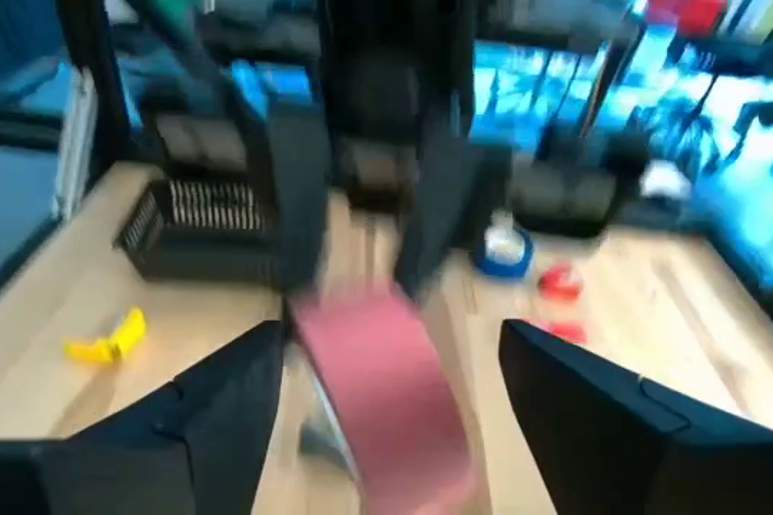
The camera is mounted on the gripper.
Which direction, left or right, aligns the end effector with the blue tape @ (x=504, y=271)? right
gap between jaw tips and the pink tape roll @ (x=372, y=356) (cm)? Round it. around 1 centimetre
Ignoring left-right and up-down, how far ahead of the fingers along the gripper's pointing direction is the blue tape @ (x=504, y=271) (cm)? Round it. around 34 centimetres
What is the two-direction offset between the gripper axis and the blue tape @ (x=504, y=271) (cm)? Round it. right 14 centimetres, then down 12 centimetres
